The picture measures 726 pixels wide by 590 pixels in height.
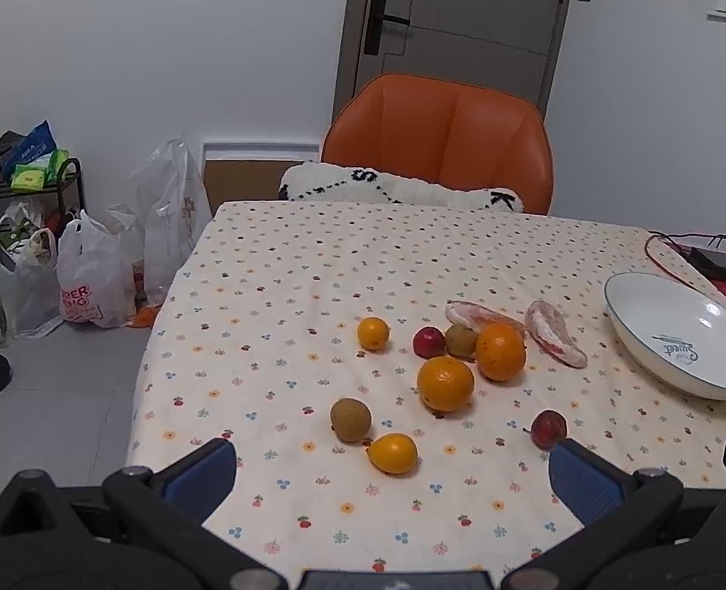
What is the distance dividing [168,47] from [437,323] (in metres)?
1.620

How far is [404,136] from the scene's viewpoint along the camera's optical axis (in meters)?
0.983

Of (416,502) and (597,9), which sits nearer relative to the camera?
(416,502)

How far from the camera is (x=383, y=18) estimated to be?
156.7 centimetres

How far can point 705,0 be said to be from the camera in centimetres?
92.1

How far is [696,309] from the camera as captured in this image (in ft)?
1.497

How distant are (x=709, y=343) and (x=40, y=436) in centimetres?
148.8

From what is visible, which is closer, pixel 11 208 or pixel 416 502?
pixel 416 502

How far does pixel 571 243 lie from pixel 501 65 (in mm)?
1414

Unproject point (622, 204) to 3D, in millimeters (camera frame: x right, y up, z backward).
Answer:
(857, 317, -1409)

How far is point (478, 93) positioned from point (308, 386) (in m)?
0.869

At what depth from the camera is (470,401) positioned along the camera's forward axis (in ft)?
1.095

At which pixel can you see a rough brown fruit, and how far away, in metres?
(350, 419), 0.285 metres

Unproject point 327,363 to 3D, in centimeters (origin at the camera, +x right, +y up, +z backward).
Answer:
(-2.7, -5.1, -35.4)

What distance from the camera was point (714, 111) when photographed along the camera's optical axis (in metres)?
0.985

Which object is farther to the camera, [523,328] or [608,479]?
[523,328]

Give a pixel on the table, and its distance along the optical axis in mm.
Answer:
(286,261), 487 mm

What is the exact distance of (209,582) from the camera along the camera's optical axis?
58 millimetres

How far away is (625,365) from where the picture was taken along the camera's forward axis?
15.35 inches
